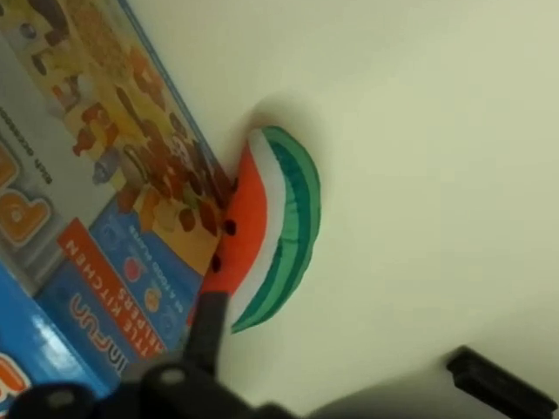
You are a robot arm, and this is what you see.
To fit around the watermelon, the fingers should spread 4.6 cm.
The span of the watermelon along its longest direction is 10.7 cm.
